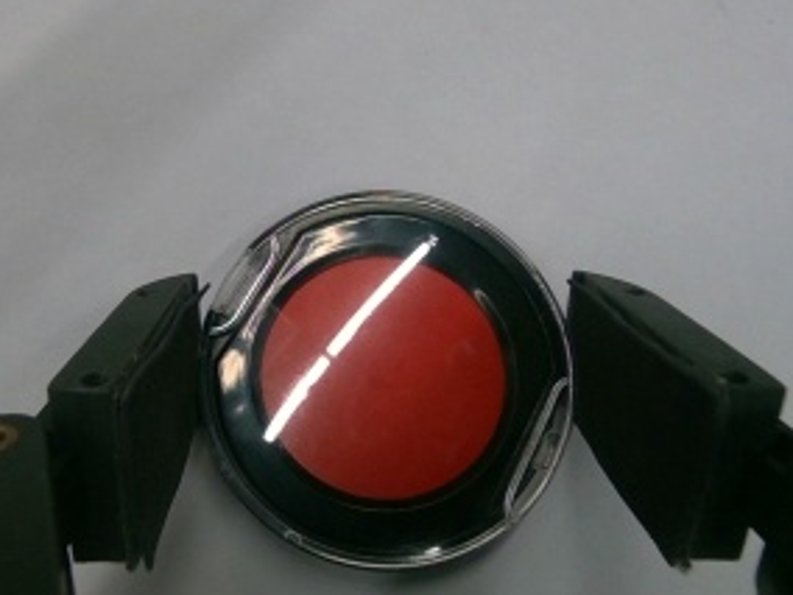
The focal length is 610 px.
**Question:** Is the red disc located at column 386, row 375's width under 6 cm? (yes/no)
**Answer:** Yes.

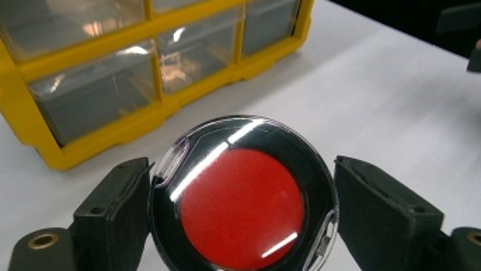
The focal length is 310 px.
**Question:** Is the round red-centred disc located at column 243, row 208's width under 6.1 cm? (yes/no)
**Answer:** Yes.

